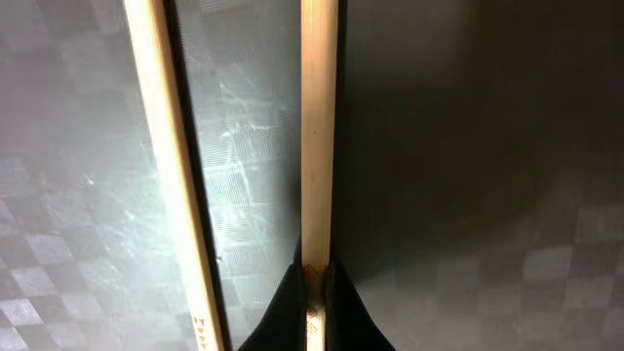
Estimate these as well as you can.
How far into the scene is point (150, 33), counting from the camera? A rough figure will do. 7 cm
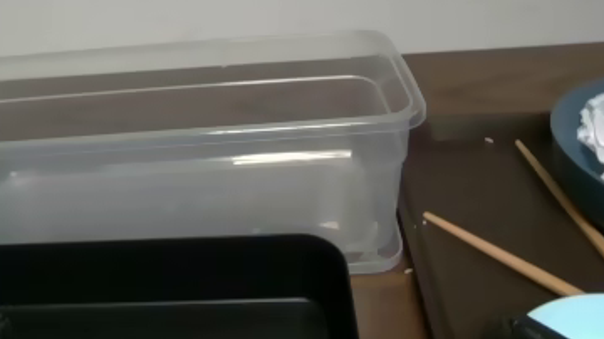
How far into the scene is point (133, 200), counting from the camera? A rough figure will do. 30 cm
